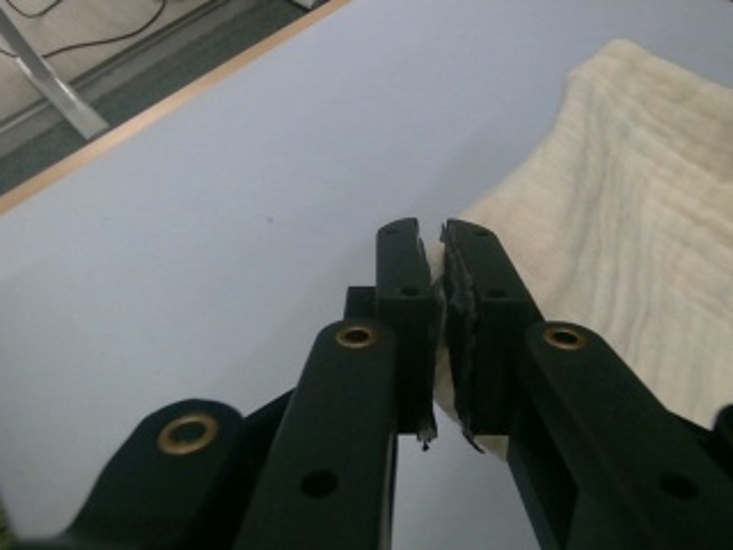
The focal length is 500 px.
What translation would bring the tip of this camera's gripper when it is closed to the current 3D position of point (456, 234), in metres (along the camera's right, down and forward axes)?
(0.008, -0.004, 0.003)

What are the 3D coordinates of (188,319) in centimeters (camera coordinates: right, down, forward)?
(-9.0, 2.3, 25.9)

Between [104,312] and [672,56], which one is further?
[672,56]

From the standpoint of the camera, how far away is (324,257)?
0.885 ft

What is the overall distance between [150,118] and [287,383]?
0.775ft

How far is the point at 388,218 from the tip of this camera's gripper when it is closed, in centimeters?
17.3

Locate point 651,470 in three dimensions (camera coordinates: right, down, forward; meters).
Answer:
(0.030, 0.021, 0.050)

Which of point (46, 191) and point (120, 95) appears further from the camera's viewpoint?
point (120, 95)

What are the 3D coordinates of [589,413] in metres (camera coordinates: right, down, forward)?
(0.027, 0.017, 0.059)

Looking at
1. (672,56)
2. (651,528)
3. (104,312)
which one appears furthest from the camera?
(672,56)

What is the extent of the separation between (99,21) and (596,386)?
1.934 m

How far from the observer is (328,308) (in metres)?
0.253

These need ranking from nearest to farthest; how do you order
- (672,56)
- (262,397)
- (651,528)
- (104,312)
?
(651,528) < (262,397) < (104,312) < (672,56)

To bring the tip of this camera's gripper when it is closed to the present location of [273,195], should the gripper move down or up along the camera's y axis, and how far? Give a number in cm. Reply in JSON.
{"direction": "up", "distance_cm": 4.2}

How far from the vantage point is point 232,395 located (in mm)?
235

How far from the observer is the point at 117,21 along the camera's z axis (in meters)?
1.590

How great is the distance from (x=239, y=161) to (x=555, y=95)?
0.675ft

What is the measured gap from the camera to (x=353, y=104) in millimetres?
330

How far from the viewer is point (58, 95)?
141.5 cm

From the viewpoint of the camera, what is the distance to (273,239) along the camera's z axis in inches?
11.02

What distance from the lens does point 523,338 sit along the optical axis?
0.076 m

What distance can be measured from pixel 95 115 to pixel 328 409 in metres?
1.541

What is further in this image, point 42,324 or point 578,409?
point 42,324

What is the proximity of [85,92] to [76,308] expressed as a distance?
1.426 m

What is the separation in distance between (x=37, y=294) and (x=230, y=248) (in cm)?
10.5

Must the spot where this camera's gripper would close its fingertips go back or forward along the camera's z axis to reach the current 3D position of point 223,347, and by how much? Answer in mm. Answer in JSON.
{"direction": "forward", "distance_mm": 141}

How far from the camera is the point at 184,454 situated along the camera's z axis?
5.8 cm
